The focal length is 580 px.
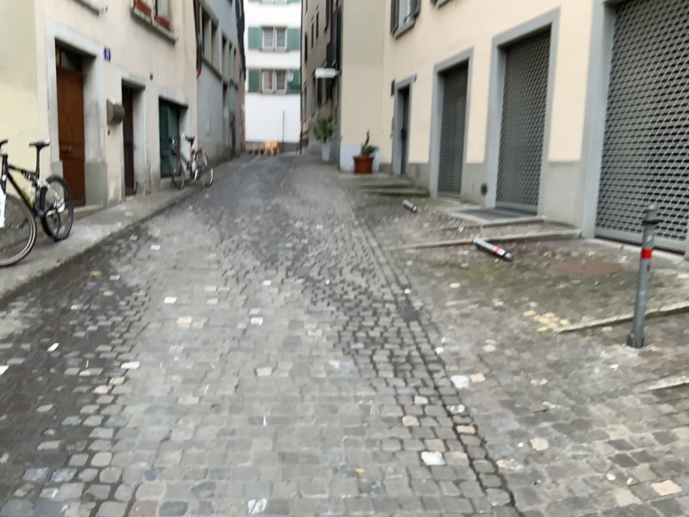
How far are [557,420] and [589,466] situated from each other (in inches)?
14.2

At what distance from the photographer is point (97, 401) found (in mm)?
2805

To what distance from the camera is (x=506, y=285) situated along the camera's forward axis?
4.77 meters

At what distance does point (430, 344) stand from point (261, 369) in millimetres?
1109

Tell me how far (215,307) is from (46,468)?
199 centimetres

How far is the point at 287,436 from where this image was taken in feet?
8.44

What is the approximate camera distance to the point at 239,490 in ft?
7.21

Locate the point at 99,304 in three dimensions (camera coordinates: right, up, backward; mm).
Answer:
(-1740, -331, -4203)

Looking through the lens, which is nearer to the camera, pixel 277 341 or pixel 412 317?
pixel 277 341

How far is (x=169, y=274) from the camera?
4.99m

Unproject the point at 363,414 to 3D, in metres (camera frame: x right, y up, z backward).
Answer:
(0.12, -0.75, -2.79)

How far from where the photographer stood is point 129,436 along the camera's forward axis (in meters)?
2.52

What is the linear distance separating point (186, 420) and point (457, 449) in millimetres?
1240

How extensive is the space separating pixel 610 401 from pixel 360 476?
142 centimetres

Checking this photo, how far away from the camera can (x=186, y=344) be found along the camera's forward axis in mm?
3512

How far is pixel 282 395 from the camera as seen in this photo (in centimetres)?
294

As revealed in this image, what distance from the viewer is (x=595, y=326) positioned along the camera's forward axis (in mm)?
3785

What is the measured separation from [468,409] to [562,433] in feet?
1.46

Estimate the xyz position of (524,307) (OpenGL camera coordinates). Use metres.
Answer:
(1.36, -0.35, -4.23)
